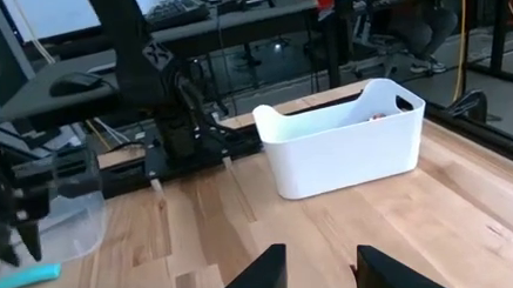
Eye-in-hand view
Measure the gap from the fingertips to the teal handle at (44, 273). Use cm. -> Around 40.9 centimetres to the teal handle at (44, 273).
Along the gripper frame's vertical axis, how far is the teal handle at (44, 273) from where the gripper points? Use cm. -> It's 16.8 centimetres down.
